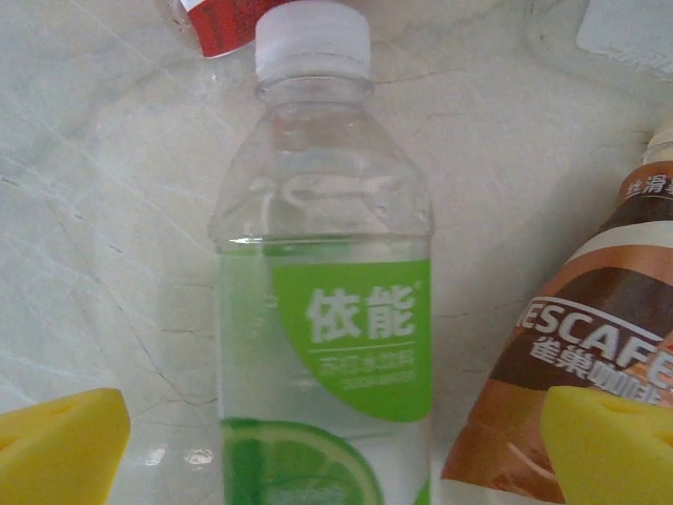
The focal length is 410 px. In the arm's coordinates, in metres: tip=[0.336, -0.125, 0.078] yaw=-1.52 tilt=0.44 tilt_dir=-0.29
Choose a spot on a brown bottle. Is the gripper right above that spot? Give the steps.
Brown bottle: at (589, 363)
Spot straight below the gripper: (333, 407)
Gap right in the picture ≈ 0.074 m
Gap up in the picture ≈ 0.003 m
Picture right, in the arm's axes = (cos(yaw), sin(yaw)) = (cos(-1.52), sin(-1.52)) = (0.051, -0.999)
Picture up, in the arm's axes = (-sin(yaw), cos(yaw)) = (0.999, 0.051)
Move = gap right * picture right + gap up * picture up = 0.074 * (0.051, -0.999) + 0.003 * (0.999, 0.051) = (0.007, -0.074) m
Target = tip + move = (0.336, -0.125) + (0.007, -0.074) = (0.343, -0.199) m
Distance to move = sqrt(0.007^2 + (-0.074)^2) = 0.074 m
Lined up (within 0.02 m)? 0.074 >= 0.02, so no
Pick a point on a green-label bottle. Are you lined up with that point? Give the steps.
Green-label bottle: at (347, 337)
Spot straight below the gripper: (333, 407)
Gap right in the picture ≈ 0.003 m
Gap up in the picture ≈ 0.016 m
Picture right, in the arm's axes = (cos(yaw), sin(yaw)) = (cos(-1.52), sin(-1.52)) = (0.051, -0.999)
Picture up, in the arm's axes = (-sin(yaw), cos(yaw)) = (0.999, 0.051)
Move = gap right * picture right + gap up * picture up = 0.003 * (0.051, -0.999) + 0.016 * (0.999, 0.051) = (0.016, -0.002) m
Target = tip + move = (0.336, -0.125) + (0.016, -0.002) = (0.352, -0.127) m
Distance to move = sqrt(0.016^2 + (-0.002)^2) = 0.016 m
Lined up (within 0.02 m)? 0.016 < 0.02, so yes
